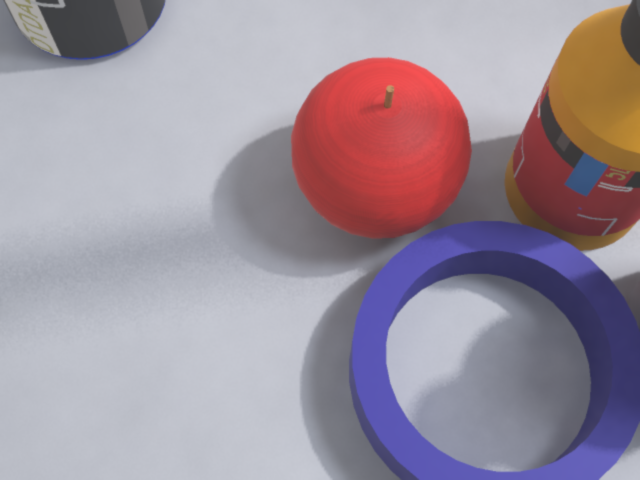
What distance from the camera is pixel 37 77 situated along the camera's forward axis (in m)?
0.354

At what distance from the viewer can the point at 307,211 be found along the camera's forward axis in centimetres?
33.3

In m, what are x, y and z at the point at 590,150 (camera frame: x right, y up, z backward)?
(0.084, 0.028, -0.266)

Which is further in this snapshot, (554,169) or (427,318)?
(427,318)

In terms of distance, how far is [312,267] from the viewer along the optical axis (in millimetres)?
324

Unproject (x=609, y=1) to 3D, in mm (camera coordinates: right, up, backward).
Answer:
(126, 104, -372)

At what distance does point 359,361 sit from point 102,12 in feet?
0.546

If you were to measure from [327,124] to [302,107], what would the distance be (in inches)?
0.77

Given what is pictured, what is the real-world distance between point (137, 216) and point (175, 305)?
40 millimetres

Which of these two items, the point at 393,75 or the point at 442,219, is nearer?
the point at 393,75

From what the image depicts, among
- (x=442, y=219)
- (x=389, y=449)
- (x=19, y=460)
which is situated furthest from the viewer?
(x=442, y=219)

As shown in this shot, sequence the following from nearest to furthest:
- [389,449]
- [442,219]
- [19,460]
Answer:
[389,449] → [19,460] → [442,219]

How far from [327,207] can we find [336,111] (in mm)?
33

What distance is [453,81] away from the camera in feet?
1.168

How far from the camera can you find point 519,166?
31.5cm

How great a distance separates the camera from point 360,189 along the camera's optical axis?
283 mm

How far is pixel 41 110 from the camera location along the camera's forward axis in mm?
348

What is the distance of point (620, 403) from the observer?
0.282 m

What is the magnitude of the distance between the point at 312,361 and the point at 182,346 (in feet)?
0.156

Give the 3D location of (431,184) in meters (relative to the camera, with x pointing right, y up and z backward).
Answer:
(0.037, 0.019, -0.285)

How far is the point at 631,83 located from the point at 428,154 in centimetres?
6.7

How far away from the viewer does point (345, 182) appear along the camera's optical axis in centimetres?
28.4
